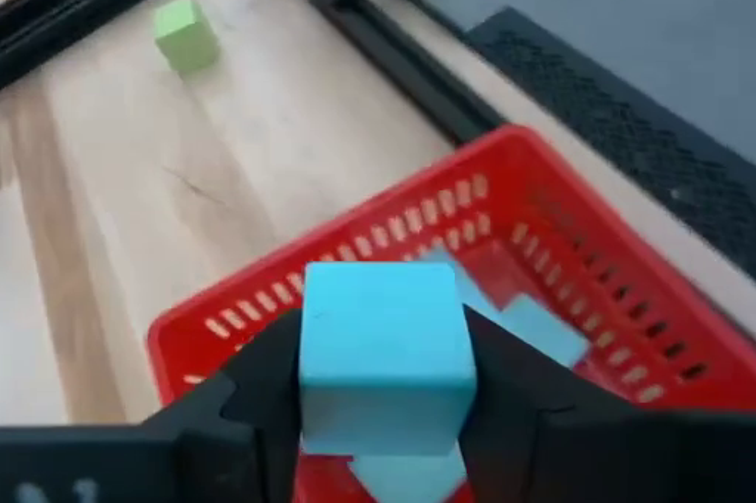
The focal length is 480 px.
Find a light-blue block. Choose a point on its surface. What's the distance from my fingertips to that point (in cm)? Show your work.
Where the fingertips would meet: at (366, 328), depth ≈ 10.9 cm
Light-blue block: at (387, 354), depth ≈ 8.1 cm
Ahead = object depth - fingertip depth = 8.1 - 10.9 = -2.8 cm
Right of the fingertips ≈ 0.1 cm
Down from the fingertips ≈ 0.0 cm
Straight-line distance = √(ahead² + right² + down²) = √((-2.8)² + 0.1² + 0.0²) = 2.8 cm
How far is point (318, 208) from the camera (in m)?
0.22
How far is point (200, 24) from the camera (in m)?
0.28
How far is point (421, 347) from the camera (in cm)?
8.2
